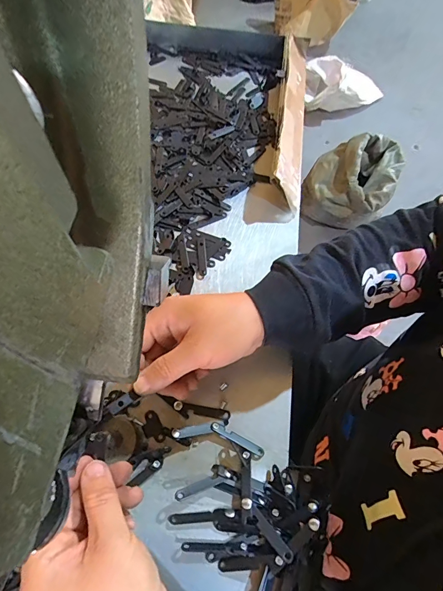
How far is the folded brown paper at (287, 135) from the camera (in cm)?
49.0
